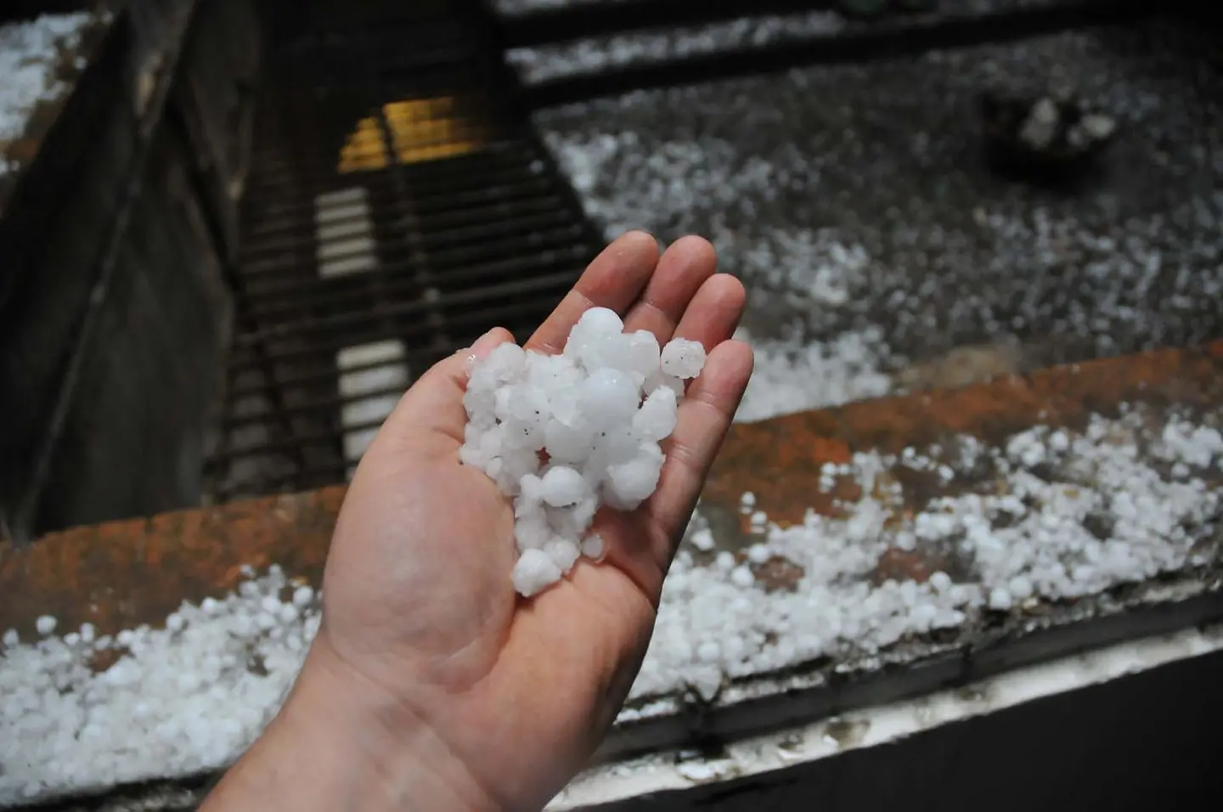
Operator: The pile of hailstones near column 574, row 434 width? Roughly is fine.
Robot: around 6 cm
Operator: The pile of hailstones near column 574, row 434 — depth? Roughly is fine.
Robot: around 33 cm
